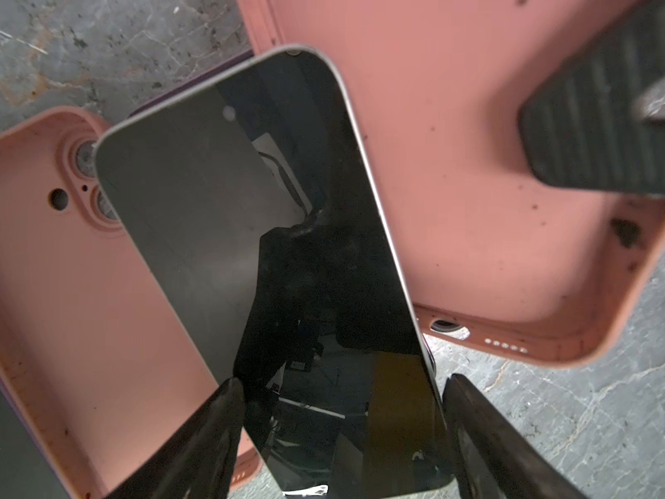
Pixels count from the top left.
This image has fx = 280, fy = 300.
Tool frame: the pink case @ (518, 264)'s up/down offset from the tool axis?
Up: 5.5 cm.

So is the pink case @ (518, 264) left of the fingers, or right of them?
Right.

